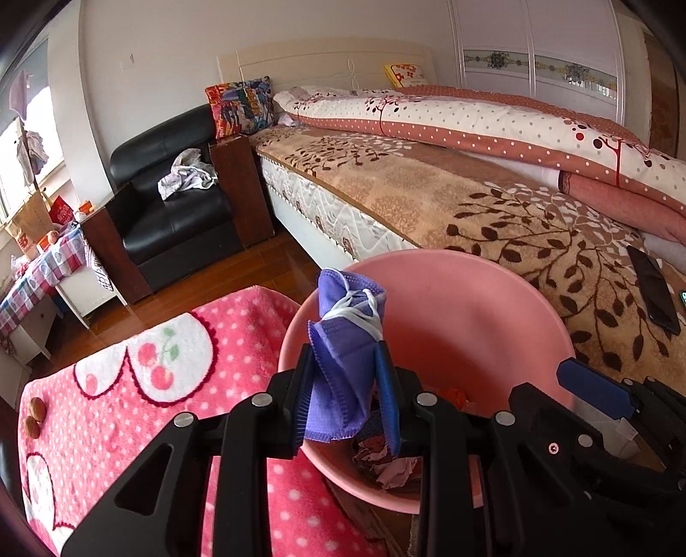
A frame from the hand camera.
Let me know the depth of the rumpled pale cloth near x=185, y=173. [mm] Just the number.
1048

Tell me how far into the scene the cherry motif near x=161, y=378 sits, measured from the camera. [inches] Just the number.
7.9

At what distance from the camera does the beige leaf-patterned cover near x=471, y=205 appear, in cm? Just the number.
33.7

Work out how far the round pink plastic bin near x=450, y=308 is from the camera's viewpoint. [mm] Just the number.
266

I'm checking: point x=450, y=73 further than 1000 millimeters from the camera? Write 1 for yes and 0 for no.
1

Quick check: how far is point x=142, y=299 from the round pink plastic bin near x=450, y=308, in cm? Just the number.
143.5

